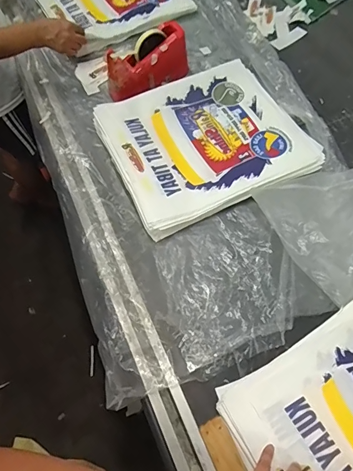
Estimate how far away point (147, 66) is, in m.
0.817
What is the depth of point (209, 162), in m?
0.779
